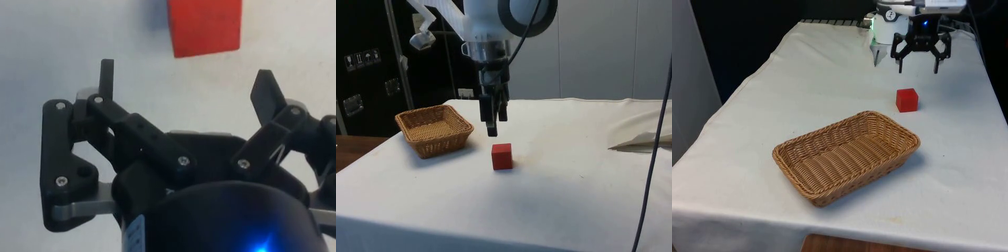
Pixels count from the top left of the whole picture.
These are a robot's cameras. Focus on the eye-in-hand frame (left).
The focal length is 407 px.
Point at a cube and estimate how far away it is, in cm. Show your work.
Location: (202, 9)
Opposite edges: (168, 13), (242, 5)
Size in pixels = √((242 − 168)² + (13 − 5)²) = 74 px
True size ≈ 5.1 cm
Depth = focal length × true size / size in pixels = 407 × 5.1 / 74 = 28.0 cm
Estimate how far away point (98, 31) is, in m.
0.356
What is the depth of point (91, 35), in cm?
35.9
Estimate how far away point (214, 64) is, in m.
0.380
